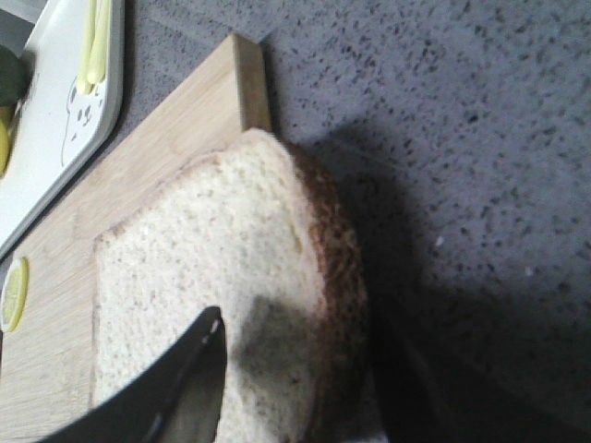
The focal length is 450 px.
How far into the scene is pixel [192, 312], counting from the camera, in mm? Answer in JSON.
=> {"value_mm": 148}
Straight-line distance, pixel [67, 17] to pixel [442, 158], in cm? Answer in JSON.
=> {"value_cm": 47.8}
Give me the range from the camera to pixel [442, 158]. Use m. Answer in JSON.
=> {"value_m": 0.130}
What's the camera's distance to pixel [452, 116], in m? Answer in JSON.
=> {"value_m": 0.130}
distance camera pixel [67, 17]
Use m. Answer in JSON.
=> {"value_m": 0.474}
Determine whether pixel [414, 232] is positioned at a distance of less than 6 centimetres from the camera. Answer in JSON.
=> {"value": false}
